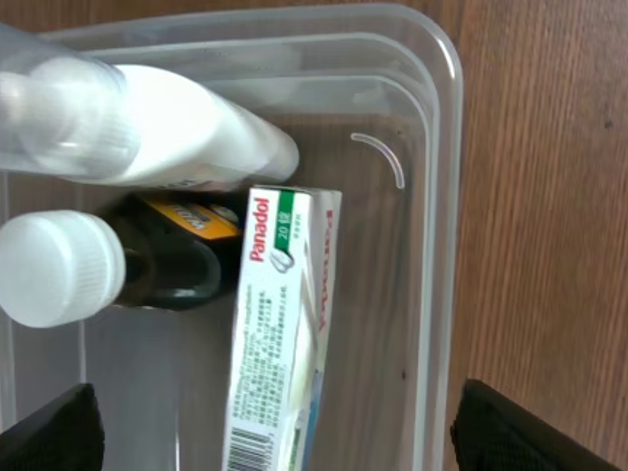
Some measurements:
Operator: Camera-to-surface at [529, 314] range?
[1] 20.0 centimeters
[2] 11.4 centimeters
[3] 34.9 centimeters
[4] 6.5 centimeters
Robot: [1] 20.0 centimeters
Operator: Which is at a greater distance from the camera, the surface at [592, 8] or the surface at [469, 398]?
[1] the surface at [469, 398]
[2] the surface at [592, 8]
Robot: [2] the surface at [592, 8]
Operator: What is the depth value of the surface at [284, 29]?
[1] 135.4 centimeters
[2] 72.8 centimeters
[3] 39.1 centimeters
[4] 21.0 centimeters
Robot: [4] 21.0 centimeters
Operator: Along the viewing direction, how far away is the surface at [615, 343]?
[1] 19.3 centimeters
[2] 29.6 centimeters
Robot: [1] 19.3 centimeters
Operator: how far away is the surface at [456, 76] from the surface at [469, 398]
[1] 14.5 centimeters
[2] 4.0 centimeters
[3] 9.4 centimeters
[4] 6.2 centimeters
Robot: [1] 14.5 centimeters
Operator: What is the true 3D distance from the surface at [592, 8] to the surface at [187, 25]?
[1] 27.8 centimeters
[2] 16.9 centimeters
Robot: [2] 16.9 centimeters
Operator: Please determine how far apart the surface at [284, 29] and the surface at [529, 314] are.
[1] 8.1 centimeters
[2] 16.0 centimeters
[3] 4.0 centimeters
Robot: [2] 16.0 centimeters
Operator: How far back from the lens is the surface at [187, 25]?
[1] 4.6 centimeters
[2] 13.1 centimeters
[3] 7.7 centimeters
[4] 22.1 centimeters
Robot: [4] 22.1 centimeters
